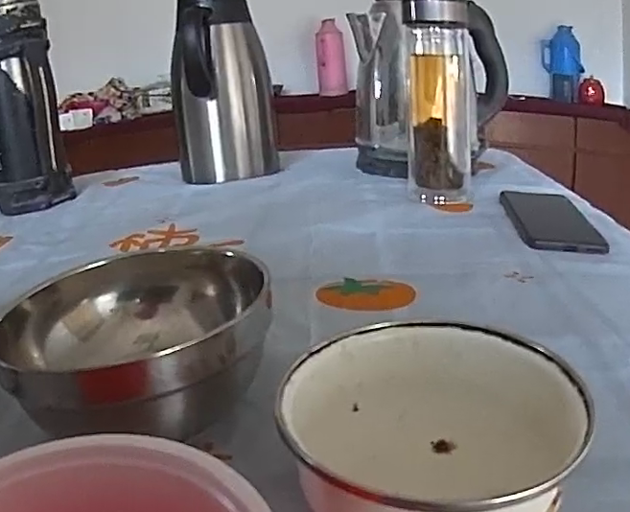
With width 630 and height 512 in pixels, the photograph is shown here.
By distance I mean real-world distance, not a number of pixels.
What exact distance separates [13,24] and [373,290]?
618 mm

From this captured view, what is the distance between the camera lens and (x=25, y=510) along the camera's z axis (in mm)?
148

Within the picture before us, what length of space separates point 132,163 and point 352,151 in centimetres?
177.8

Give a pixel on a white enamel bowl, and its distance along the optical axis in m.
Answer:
[435,413], 0.231 m

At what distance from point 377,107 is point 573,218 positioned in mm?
298

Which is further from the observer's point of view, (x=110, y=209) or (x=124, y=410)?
(x=110, y=209)

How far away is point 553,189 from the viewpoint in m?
0.657

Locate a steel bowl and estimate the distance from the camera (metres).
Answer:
(128,327), 0.278 metres

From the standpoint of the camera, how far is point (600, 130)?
2268 mm

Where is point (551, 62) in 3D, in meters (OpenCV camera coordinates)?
(1.085, -0.969, 2.521)

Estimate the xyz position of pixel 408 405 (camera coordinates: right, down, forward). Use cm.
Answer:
(3.9, 6.0, 23.3)

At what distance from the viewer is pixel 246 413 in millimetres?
259

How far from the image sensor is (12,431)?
254 mm

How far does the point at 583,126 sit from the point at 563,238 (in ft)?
6.889

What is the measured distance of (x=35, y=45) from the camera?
686 mm

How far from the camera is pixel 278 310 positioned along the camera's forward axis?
1.188 feet

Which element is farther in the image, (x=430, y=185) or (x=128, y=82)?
(x=128, y=82)

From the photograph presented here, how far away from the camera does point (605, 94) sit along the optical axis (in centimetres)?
259.4
